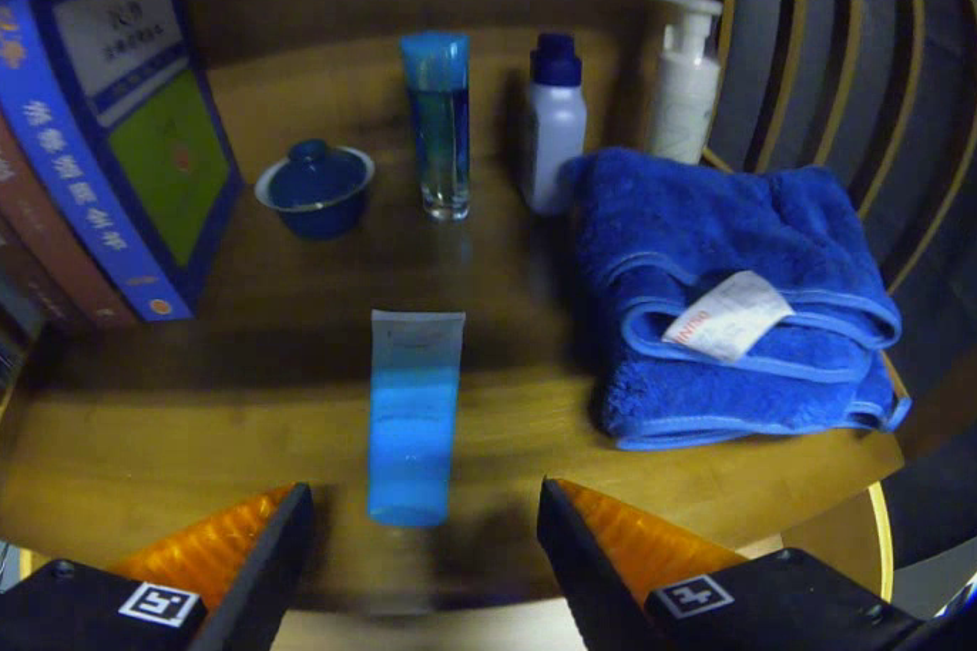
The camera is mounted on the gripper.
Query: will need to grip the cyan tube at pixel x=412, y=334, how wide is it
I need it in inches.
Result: 1.4 in
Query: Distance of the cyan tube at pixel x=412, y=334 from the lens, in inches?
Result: 9.4 in
